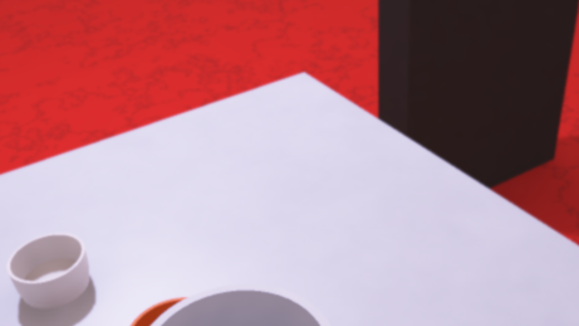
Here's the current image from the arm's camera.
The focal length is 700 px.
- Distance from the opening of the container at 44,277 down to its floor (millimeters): 20
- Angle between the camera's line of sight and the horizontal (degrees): 33
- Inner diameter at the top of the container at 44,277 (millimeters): 47
